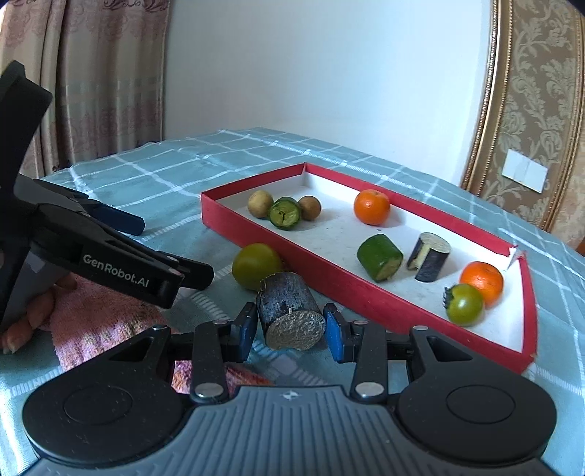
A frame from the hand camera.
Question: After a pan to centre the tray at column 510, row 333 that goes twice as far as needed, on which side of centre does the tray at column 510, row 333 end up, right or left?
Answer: left

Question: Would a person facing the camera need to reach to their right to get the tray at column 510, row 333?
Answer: no

